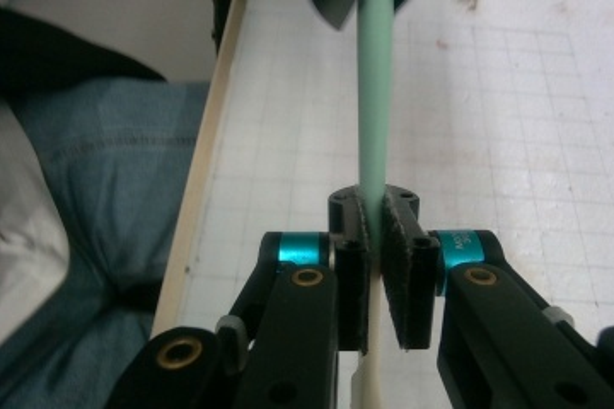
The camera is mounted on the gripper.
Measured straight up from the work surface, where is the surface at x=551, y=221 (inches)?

0.0

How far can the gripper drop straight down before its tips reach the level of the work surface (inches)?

3.6

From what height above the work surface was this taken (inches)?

7.7

